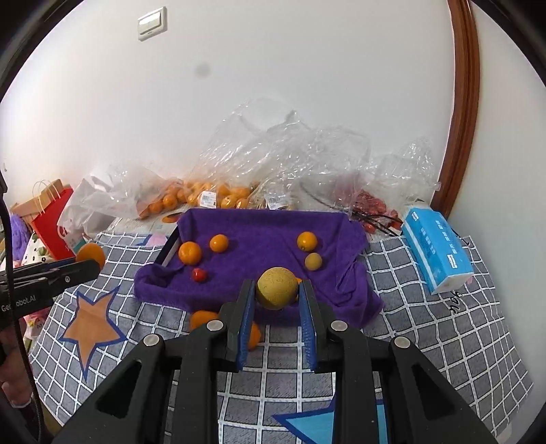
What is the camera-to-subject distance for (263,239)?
1.274ft

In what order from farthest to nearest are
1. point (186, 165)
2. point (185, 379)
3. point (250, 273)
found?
point (186, 165), point (250, 273), point (185, 379)

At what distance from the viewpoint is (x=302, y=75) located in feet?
1.201

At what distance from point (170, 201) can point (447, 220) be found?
0.795 metres

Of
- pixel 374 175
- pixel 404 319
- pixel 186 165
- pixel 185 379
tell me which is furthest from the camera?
pixel 186 165

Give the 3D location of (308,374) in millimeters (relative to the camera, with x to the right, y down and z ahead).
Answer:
(37, 169, 209)

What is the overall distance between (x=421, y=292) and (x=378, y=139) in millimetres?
369

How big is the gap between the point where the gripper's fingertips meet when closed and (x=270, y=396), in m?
0.164

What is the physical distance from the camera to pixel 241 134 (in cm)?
40.3

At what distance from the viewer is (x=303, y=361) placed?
223 millimetres

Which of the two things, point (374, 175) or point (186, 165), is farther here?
point (186, 165)

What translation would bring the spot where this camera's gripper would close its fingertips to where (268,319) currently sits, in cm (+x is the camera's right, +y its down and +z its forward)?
(-1.3, 7.5, 12.7)

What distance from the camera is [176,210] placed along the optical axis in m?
0.490

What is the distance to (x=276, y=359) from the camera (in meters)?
0.228

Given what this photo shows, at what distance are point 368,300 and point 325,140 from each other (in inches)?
9.14

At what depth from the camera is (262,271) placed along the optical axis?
1.093ft

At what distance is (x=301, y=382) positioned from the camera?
0.661 feet

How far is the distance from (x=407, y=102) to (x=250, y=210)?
46.1 centimetres

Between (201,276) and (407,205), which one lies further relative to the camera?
(407,205)

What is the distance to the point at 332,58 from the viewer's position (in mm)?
331

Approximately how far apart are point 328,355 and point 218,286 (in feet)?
0.896

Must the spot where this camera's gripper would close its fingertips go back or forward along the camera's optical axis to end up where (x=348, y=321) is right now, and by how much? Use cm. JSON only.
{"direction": "forward", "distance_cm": 11.0}

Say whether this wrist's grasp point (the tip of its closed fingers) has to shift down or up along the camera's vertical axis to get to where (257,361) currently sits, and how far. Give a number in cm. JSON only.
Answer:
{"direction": "down", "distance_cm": 12.4}

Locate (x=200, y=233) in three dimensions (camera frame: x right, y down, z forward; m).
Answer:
(-0.154, 0.002, 0.405)

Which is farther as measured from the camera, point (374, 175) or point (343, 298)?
point (374, 175)

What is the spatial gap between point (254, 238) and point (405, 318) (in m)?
0.294

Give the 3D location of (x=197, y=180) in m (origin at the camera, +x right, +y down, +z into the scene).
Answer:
(-0.188, -0.124, 0.466)
